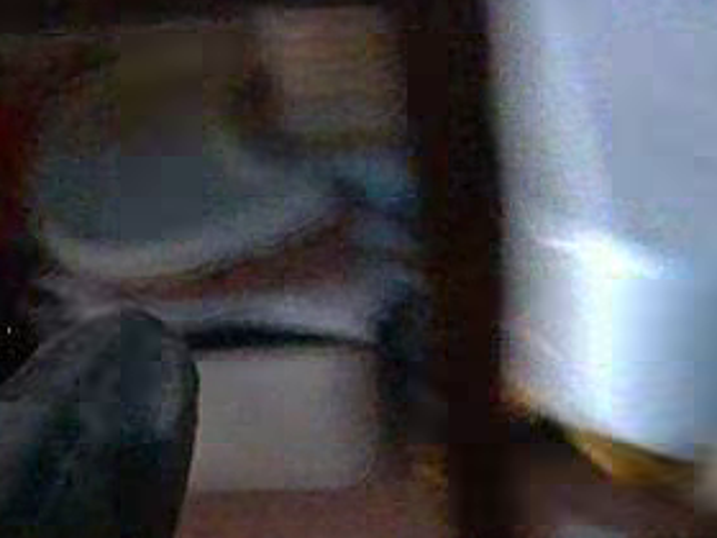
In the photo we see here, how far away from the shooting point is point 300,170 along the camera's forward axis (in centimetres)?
102.2

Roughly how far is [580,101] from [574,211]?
0.050 meters

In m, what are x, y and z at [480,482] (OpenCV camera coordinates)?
(0.095, 0.166, 0.795)

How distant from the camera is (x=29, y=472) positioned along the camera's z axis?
0.240 feet

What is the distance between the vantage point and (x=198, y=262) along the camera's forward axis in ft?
3.154

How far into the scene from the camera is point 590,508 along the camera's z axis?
982 millimetres

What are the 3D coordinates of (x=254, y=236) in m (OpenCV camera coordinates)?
(-0.094, -0.029, 0.971)

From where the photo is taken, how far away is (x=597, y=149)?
23.2cm

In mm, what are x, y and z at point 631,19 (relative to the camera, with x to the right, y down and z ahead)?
(77, -70, 289)

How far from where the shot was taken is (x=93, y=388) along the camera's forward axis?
0.280 feet

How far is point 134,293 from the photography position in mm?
955

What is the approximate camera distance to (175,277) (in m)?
0.961

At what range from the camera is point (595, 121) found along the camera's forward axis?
0.799 feet

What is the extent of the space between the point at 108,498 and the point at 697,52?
22.9cm
